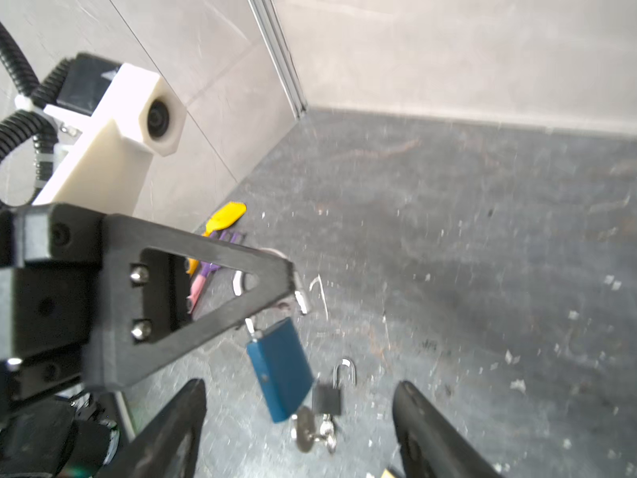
From the camera, the spot at <446, 208> is more distant than the spot at <277, 266> by 29 centimeters.
In the comparison between the spot at <462, 204> and the spot at <129, 87>, the closer to the camera is the spot at <129, 87>.
The actual distance between the spot at <438, 193> and the spot at <446, 208> is close to 3 centimeters.
As the crow flies, the spot at <277, 266> to the spot at <129, 87> is 10 centimeters.
Comparing the spot at <466, 265> with the spot at <438, 193>, the object at greater depth is the spot at <438, 193>.
The Euclidean distance from the spot at <108, 35> to the spot at <462, 204> measures 66 centimeters.
Along the camera's viewing axis, the spot at <108, 35> is 46 centimeters out.
